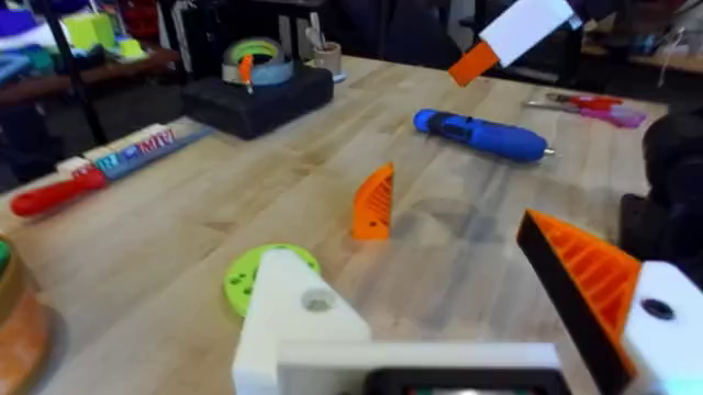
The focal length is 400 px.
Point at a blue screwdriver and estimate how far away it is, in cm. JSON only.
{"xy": [482, 134], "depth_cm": 59.4}
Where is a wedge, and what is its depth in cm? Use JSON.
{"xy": [374, 203], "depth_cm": 42.2}
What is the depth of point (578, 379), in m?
0.31
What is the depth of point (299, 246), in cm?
43.8
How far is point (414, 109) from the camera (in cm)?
76.0
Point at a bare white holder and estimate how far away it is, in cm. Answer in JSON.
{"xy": [292, 318], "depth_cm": 10.1}
